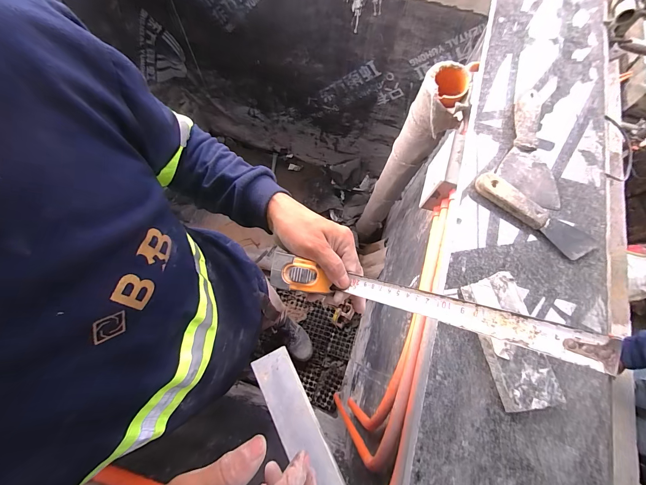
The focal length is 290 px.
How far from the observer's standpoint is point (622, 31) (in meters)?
1.043

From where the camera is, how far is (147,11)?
3.669 ft

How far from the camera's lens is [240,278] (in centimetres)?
47.1

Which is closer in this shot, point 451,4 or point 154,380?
point 154,380

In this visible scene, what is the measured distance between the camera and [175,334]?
28.2cm

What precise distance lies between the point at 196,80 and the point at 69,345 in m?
1.508

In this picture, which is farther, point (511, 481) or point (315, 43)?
point (315, 43)

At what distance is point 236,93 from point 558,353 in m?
1.551

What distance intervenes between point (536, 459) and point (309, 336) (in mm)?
1164

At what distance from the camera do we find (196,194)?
373mm

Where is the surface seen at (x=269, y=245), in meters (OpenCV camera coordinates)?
(-0.284, 0.017, 1.503)

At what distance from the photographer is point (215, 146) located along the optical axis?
0.380 m

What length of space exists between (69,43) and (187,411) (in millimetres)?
361

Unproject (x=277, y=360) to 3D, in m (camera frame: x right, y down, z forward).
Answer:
(-0.049, 0.127, 0.308)

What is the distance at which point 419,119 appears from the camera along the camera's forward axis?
64.0cm

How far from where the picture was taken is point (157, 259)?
0.247 meters

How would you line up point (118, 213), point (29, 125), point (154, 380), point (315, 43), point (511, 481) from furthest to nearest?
point (315, 43) → point (511, 481) → point (154, 380) → point (118, 213) → point (29, 125)

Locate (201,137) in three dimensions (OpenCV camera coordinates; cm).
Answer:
(-16.2, -14.0, 38.1)

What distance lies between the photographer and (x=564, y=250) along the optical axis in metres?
0.388

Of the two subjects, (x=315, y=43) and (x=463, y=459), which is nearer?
(x=463, y=459)

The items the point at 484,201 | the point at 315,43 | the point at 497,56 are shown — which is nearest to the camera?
the point at 484,201

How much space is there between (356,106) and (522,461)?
121.2 centimetres

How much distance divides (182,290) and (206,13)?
122.8 centimetres
